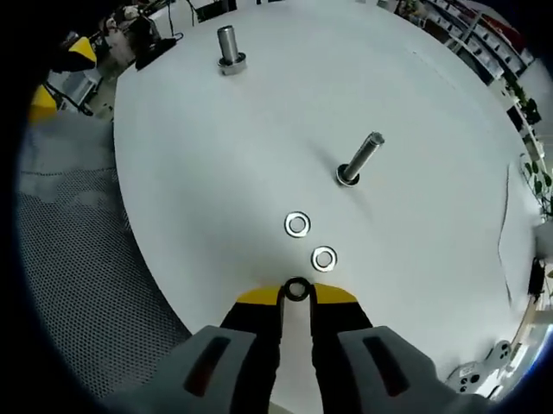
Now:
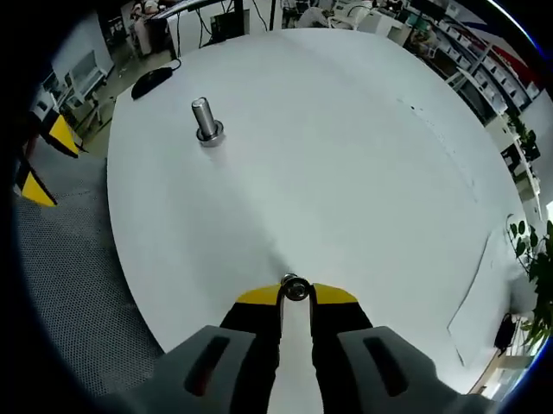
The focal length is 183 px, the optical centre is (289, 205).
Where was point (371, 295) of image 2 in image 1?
[428, 196]
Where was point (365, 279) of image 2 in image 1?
[419, 178]
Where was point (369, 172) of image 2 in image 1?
[390, 89]
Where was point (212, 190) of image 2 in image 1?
[239, 104]
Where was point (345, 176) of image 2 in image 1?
[370, 90]
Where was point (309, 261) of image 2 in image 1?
hidden
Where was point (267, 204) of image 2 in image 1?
[303, 108]
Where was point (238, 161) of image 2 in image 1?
[264, 81]
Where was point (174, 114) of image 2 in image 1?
[187, 65]
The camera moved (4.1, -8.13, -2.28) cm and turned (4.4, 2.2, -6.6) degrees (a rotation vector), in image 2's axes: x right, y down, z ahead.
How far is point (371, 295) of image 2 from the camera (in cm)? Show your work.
In image 1: (428, 196)
Lens distortion: too large to triangulate
Estimated depth ≈ 16.9 cm
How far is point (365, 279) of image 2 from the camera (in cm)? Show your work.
In image 1: (419, 178)
Lens distortion: too large to triangulate
Estimated depth ≈ 17.5 cm
